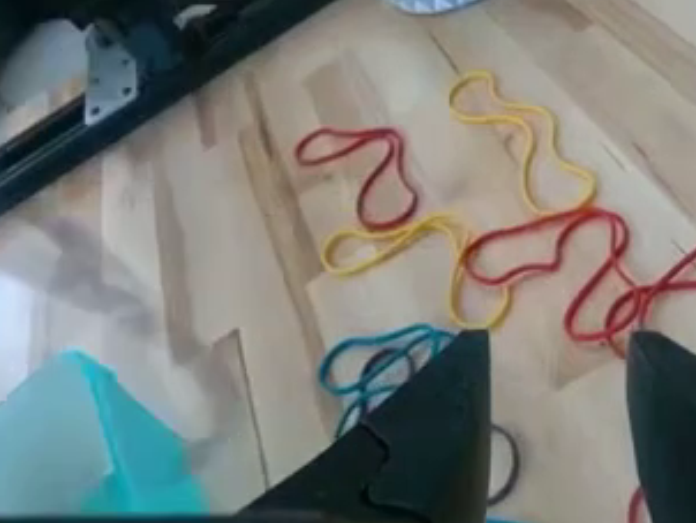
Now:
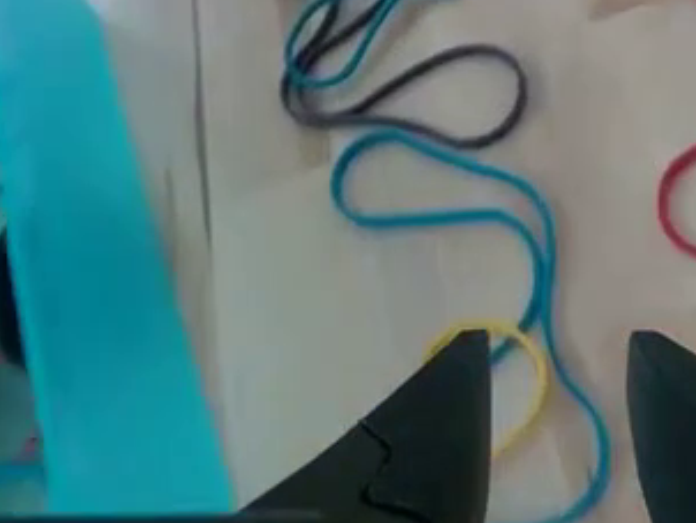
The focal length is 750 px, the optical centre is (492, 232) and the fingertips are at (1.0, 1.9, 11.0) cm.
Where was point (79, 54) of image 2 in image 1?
[176, 481]
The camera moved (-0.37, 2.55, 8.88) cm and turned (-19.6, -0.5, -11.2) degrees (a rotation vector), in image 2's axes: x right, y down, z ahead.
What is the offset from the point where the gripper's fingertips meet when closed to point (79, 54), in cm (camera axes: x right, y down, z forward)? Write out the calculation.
Same point in image 1: (176, 481)
Lens distortion: small
Without the rotation = (176, 481) rotated by (19.6, 0.5, 11.2) degrees = (179, 155)
Disparity in y = 155 - 54 = 101 px
Pixels from centre = 155 - 232 = -77 px
Depth = (focal length * move down - pixels from centre * move ahead) / disparity = (750 * 2.55 - (-77) * 8.88) / 101 = (1912.5 - (-683.76)) / 101 = 2596.26 / 101 = 25.7 cm
Right of the camera ~ -14.4 cm
Down from the camera ~ -6.2 cm
Offset = (right, down, depth) - fingertips = (-14.4, -6.2, 25.7) - (1.0, 1.9, 11.0) = (-15.4, -8.1, 14.7) cm
If I closed now, would that point be between the fingertips? no
